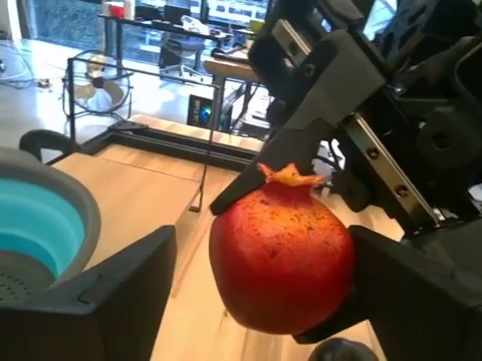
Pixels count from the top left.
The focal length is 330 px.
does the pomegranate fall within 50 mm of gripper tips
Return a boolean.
True
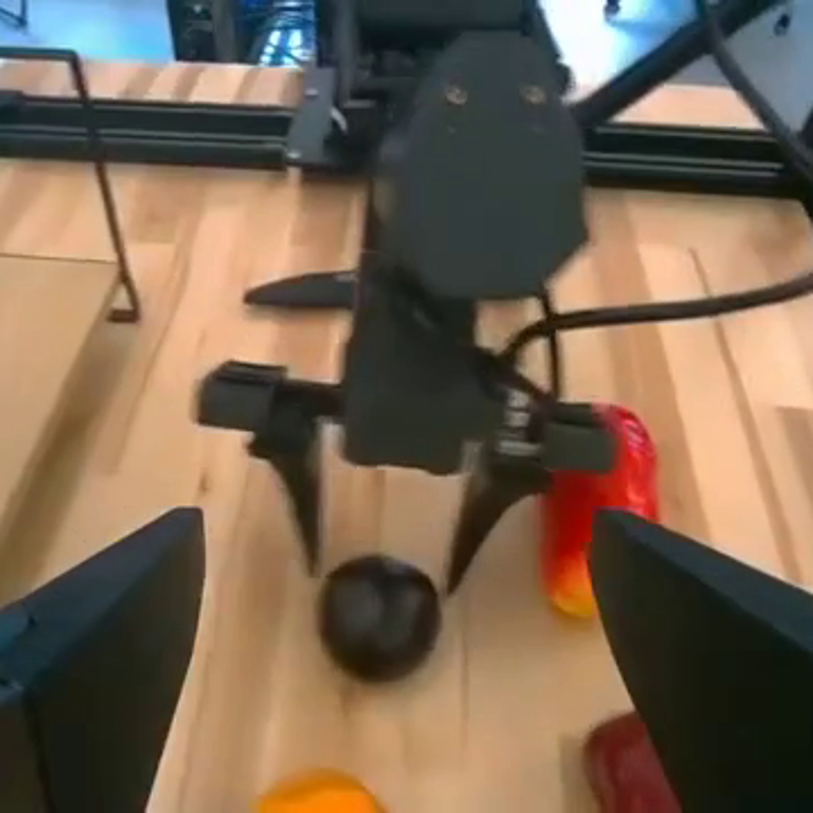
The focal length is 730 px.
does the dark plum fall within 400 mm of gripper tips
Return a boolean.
True
